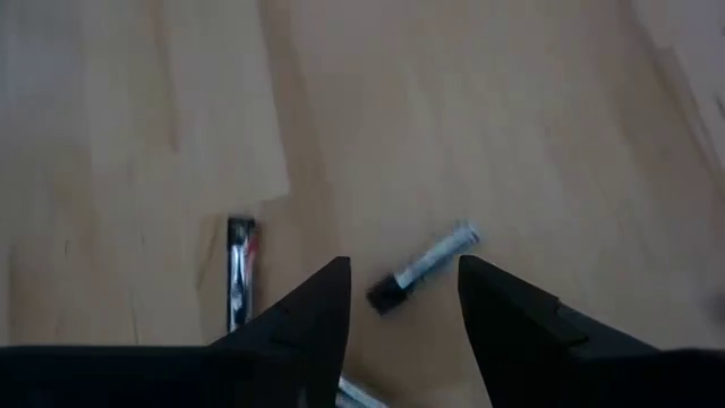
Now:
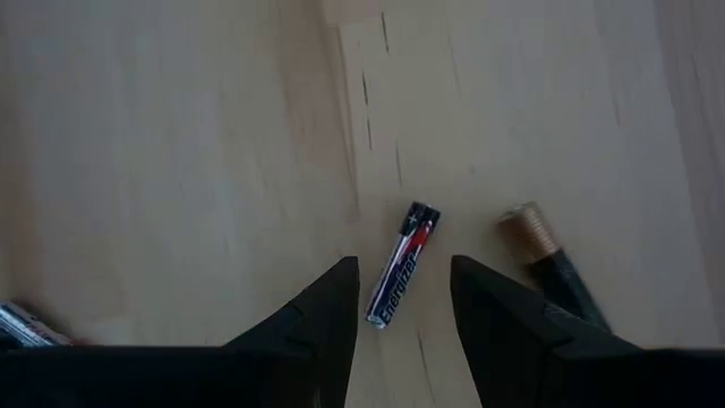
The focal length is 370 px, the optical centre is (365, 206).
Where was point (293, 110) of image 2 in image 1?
[644, 136]
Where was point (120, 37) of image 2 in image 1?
[428, 83]
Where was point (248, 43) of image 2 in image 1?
[575, 74]
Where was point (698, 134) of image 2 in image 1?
out of view
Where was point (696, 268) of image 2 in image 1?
out of view
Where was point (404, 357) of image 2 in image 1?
out of view
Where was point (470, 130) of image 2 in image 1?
out of view
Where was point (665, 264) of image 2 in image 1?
out of view
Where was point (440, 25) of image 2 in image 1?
out of view
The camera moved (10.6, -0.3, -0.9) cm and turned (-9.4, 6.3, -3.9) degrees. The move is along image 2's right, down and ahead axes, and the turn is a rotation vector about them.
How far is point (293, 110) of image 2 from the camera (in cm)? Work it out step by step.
Match in image 1: (644, 136)
Lens distortion: small
With the camera's turn undone = (644, 136) rotated by (9.4, -6.3, 3.9) degrees = (600, 96)
Shift in x = 600 − 293 = 307 px
Pixels from centre = 600 − 365 = 235 px
Depth = (focal length × move right − pixels from centre × move ahead) ÷ shift = (370 × 10.6 − 235 × (-0.9)) ÷ 307 = (3922 − (-211.5)) ÷ 307 = 4133.5 ÷ 307 = 13.5 cm
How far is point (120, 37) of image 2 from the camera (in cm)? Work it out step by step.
Match in image 1: (428, 83)
Lens distortion: small
With the camera's turn undone = (428, 83) rotated by (9.4, -6.3, 3.9) degrees = (400, 17)
Shift in x = 400 − 120 = 280 px
Pixels from centre = 400 − 365 = 35 px
Depth = (focal length × move right − pixels from centre × move ahead) ÷ shift = (370 × 10.6 − 35 × (-0.9)) ÷ 280 = (3922 − (-31.5)) ÷ 280 = 3953.5 ÷ 280 = 14.1 cm
